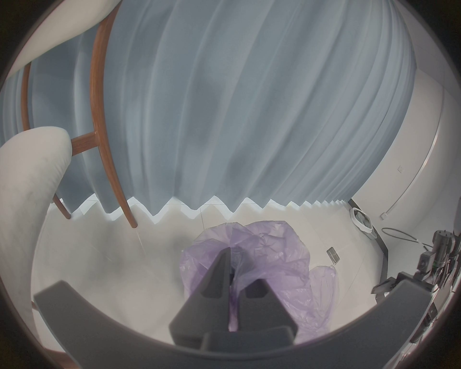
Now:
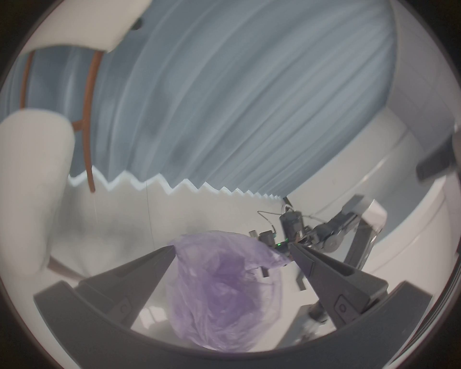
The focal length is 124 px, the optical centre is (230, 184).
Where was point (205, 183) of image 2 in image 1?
[270, 200]
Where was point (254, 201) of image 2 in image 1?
[322, 212]
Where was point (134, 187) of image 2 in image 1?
[185, 216]
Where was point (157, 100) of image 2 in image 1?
[200, 94]
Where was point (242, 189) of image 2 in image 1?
[310, 200]
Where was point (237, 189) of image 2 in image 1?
[305, 202]
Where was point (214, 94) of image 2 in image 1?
[272, 78]
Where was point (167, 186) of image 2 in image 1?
[226, 210]
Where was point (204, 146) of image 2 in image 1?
[273, 150]
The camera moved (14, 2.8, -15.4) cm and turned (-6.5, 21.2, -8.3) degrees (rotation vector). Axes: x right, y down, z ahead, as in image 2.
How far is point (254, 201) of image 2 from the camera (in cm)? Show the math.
In image 1: (322, 212)
Lens distortion: too large to triangulate
Depth by eye ≈ 142.9 cm
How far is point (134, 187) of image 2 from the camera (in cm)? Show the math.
In image 1: (185, 216)
Lens distortion: too large to triangulate
Depth by eye ≈ 60.2 cm
